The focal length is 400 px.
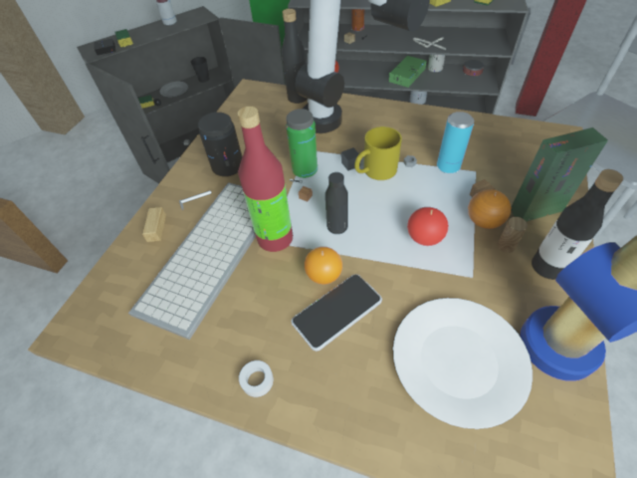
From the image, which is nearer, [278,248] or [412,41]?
[278,248]

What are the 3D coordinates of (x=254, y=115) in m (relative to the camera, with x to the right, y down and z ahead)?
(-0.095, -0.183, 0.596)

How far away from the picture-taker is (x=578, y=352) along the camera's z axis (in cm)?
60.1

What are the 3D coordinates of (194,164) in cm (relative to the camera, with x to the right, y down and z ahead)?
(-30.5, -18.3, 99.4)

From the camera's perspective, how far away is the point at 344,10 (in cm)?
175.4

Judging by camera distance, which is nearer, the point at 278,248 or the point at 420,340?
the point at 420,340

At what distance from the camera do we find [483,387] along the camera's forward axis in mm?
628

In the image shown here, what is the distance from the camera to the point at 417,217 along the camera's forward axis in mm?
765

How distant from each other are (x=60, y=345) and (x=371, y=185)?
68.6 cm

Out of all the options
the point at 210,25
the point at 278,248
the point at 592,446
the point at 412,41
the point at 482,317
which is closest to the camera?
the point at 592,446

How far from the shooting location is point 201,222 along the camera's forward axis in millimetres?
853

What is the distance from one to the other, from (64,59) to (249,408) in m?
2.591

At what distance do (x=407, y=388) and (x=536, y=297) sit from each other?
303 millimetres

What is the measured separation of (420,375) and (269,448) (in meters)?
0.930

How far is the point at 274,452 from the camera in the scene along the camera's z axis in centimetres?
135.2

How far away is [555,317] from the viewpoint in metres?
0.609

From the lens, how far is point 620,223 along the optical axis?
6.117 ft

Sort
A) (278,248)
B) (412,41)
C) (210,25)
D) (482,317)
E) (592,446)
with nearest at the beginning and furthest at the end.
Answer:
(592,446), (482,317), (278,248), (412,41), (210,25)

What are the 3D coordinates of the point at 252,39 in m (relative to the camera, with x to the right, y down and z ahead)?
(-0.322, -0.971, 1.962)

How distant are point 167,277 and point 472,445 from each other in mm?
590

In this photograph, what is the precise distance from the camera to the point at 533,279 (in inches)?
29.40

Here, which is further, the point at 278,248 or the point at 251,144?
the point at 278,248
